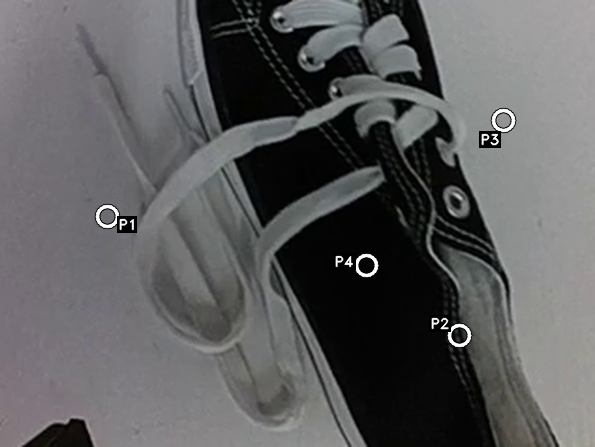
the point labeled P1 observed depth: 23 centimeters
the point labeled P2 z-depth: 18 centimeters
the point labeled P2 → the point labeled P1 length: 13 centimeters
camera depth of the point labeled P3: 26 centimeters
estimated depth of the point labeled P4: 20 centimeters
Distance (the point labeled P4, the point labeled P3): 10 centimeters
